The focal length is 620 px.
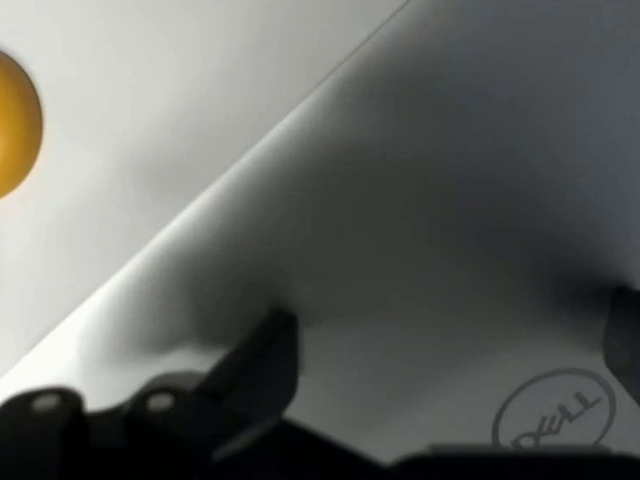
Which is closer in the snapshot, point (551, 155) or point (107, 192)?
point (551, 155)

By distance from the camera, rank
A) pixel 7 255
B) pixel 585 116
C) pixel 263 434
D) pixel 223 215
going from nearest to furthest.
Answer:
pixel 263 434, pixel 585 116, pixel 223 215, pixel 7 255

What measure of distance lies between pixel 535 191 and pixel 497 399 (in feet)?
0.260

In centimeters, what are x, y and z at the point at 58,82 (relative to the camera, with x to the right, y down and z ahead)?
(-11.3, -6.8, 26.8)

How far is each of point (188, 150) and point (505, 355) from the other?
151 mm

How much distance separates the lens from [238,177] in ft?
0.821

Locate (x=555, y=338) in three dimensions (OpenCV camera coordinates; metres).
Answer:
(0.087, 0.036, 0.228)

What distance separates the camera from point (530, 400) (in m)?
0.231

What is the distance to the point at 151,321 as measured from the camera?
0.259 meters

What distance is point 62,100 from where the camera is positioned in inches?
10.56

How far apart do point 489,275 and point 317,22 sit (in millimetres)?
120

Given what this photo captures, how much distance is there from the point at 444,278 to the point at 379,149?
5.5 cm

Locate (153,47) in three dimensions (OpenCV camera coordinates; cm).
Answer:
(-7.0, -8.0, 26.0)

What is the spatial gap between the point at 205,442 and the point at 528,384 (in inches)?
6.27

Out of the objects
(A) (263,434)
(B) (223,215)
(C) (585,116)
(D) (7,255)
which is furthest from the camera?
(D) (7,255)

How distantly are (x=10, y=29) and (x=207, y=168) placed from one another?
0.109 m

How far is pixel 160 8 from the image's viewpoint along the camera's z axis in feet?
0.848

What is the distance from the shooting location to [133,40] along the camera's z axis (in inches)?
10.29

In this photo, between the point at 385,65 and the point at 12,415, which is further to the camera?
the point at 385,65

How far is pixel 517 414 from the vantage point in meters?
0.232

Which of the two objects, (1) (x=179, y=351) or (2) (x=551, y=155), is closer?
(2) (x=551, y=155)

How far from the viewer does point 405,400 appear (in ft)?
0.785

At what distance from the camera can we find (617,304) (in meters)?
0.159
